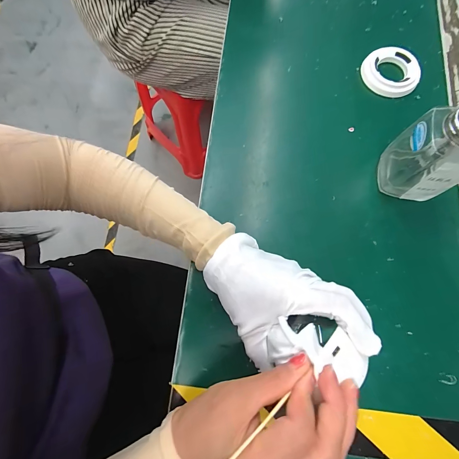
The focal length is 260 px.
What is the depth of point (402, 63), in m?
0.34
